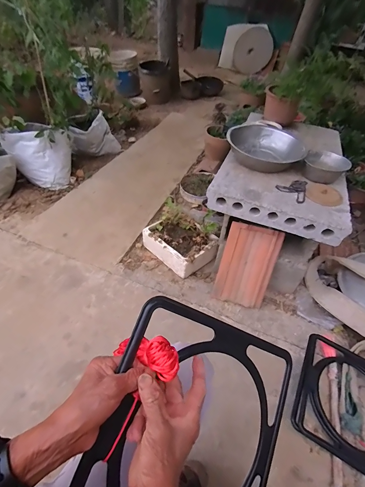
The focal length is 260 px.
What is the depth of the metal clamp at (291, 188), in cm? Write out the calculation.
Edge pixels: (275, 187), (306, 187)
Real span ≈ 11.4 cm
Span in the image = 306 - 275 = 31 px
Distance from the camera = focal length × real span / span in the image = 260 × 11.4 / 31 = 95.6 cm
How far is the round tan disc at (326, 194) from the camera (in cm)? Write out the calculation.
Edge pixels: (305, 192), (343, 199)
Real span ≈ 13.9 cm
Span in the image = √((343 - 305)² + (199 - 192)²) = 39 px
Distance from the camera = focal length × real span / span in the image = 260 × 13.9 / 39 = 92.7 cm
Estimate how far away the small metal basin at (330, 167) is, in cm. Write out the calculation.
Edge pixels: (303, 167), (351, 167)
Real span ≈ 18.4 cm
Span in the image = 351 - 303 = 48 px
Distance from the camera = focal length × real span / span in the image = 260 × 18.4 / 48 = 99.7 cm
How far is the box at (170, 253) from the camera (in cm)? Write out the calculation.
Edge pixels: (141, 234), (216, 253)
Real span ≈ 36.4 cm
Span in the image = √((216 - 141)² + (253 - 234)²) = 77 px
Distance from the camera = focal length × real span / span in the image = 260 × 36.4 / 77 = 122.9 cm
